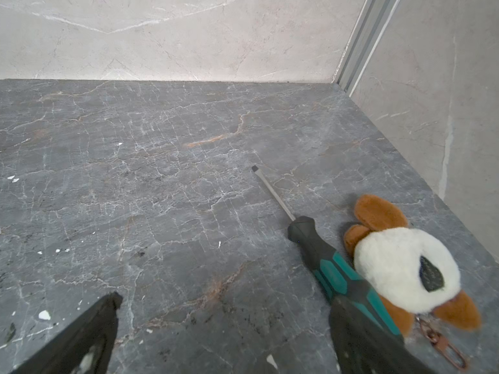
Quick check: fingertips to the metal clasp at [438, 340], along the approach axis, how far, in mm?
33
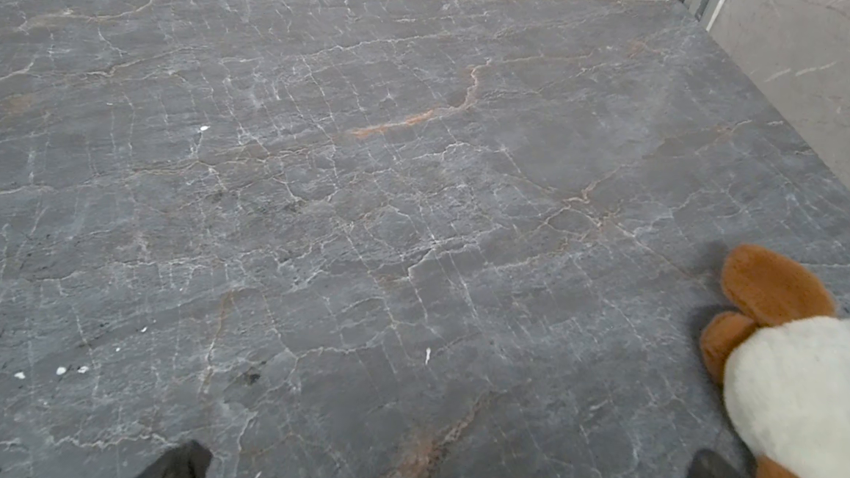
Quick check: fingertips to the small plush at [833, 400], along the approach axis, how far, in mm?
59
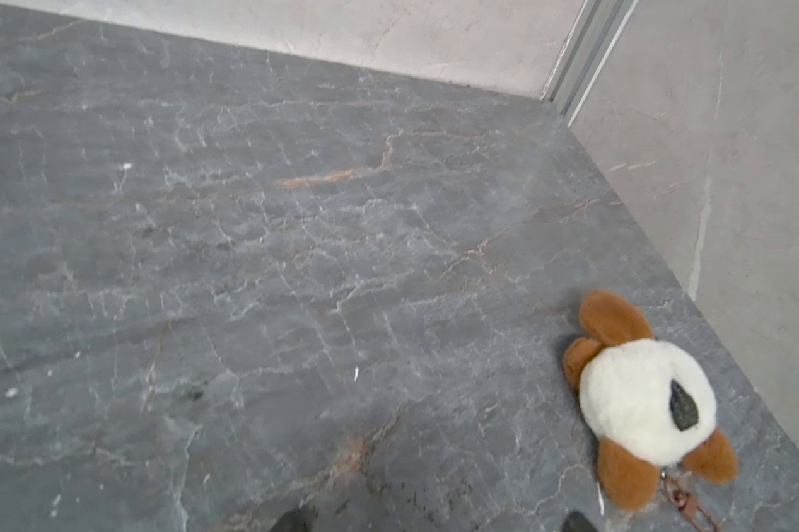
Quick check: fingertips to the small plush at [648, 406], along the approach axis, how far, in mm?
98
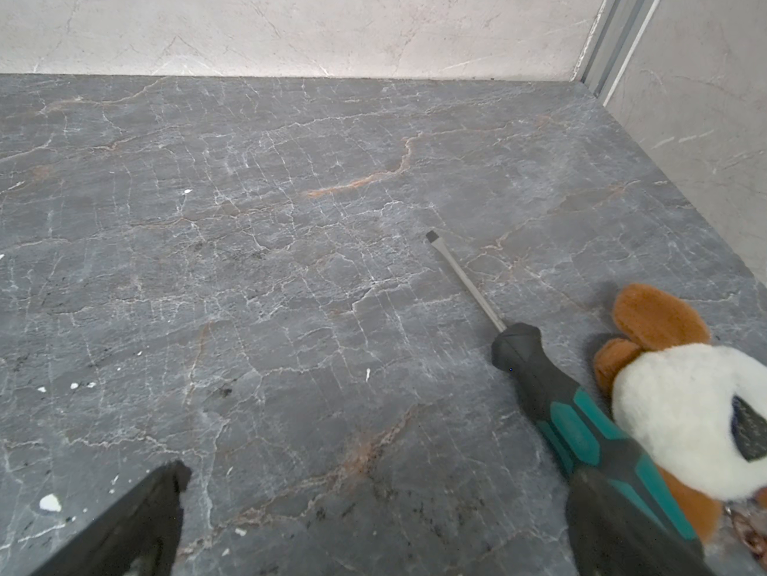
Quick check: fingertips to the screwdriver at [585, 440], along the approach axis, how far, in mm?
51
